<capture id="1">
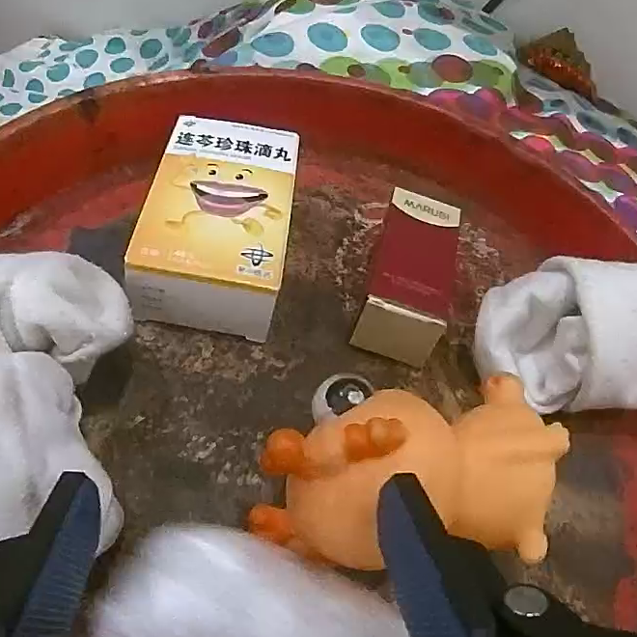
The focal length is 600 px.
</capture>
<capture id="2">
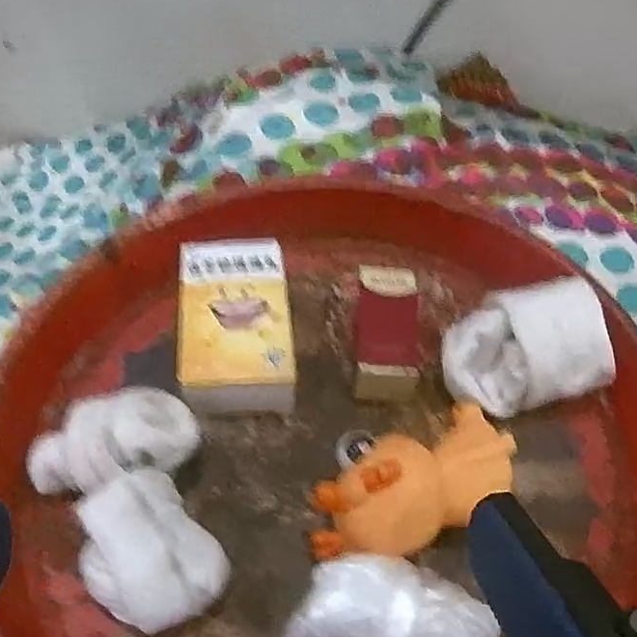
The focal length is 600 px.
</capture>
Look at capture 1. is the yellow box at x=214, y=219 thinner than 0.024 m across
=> No.
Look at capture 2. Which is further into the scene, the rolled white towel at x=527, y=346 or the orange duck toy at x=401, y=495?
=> The rolled white towel.
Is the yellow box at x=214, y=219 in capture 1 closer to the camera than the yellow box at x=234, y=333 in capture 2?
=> Yes.
